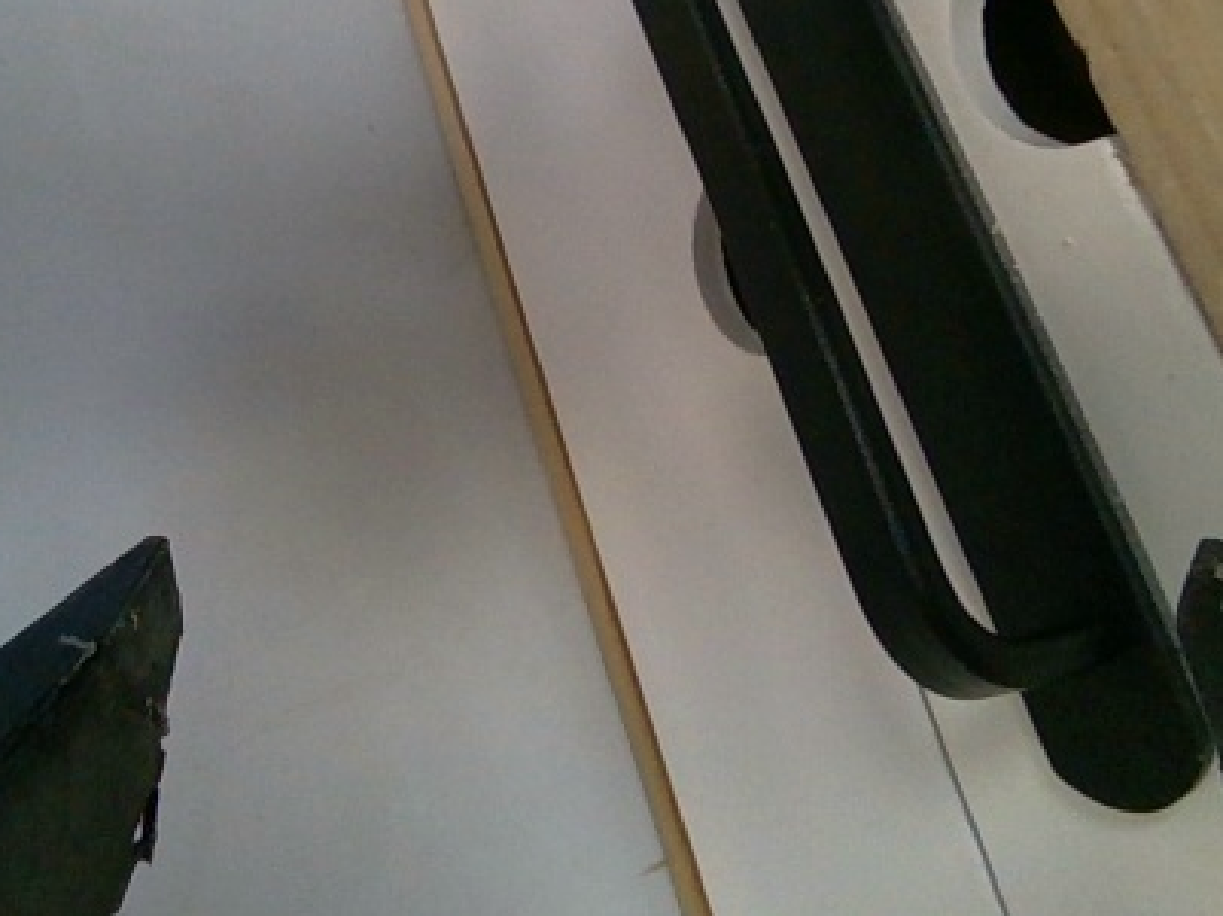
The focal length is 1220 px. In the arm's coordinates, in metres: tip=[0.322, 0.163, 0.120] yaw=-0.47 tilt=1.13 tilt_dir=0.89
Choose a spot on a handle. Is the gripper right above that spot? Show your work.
Handle: at (892, 257)
Spot straight below the gripper: (174, 861)
Gap right in the picture: about 0.073 m
Gap up in the picture: about 0.080 m
Picture right, in the arm's axes = (cos(yaw), sin(yaw)) = (cos(-0.47), sin(-0.47)) = (0.892, -0.453)
Picture up, in the arm's axes = (-sin(yaw), cos(yaw)) = (0.453, 0.892)
Move = gap right * picture right + gap up * picture up = 0.073 * (0.892, -0.453) + 0.080 * (0.453, 0.892) = (0.101, 0.038) m
New position = tip + move = (0.322, 0.163) + (0.101, 0.038) = (0.423, 0.201) m
Distance to move = sqrt(0.101^2 + 0.038^2) = 0.108 m
Lined up (within 0.02 m)? 0.108 >= 0.02, so no
